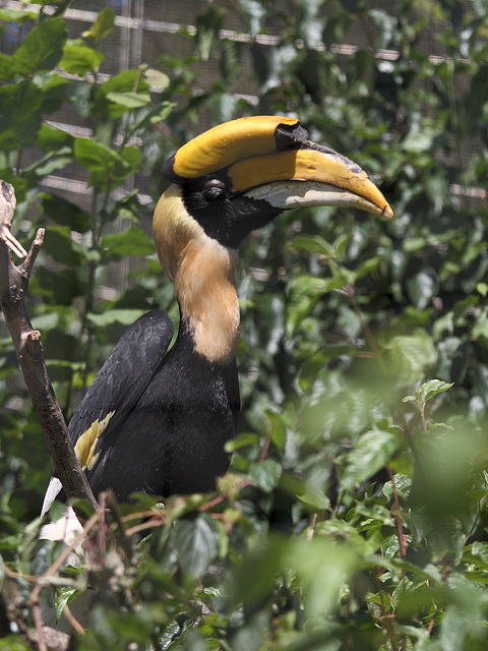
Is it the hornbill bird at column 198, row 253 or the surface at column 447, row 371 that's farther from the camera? Probably the surface at column 447, row 371.
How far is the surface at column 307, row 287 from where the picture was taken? 158.9 centimeters from the camera.
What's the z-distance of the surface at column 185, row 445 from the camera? It's 136.2 centimeters away.
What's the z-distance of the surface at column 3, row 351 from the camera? 179.6 centimeters, roughly.
